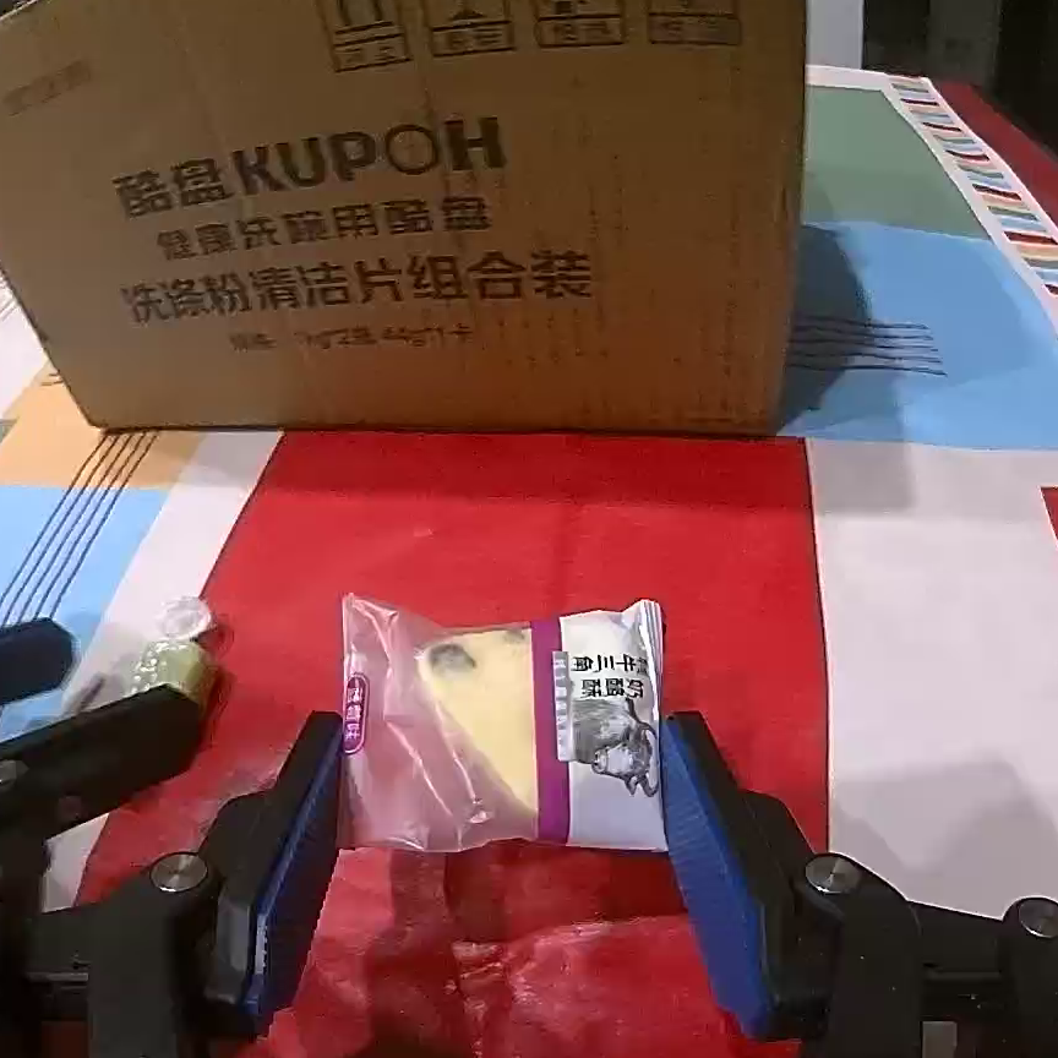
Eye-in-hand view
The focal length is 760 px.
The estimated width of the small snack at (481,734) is 0.03 metres.
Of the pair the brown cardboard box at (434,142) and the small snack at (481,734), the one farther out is the brown cardboard box.
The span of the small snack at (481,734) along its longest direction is 0.05 metres.
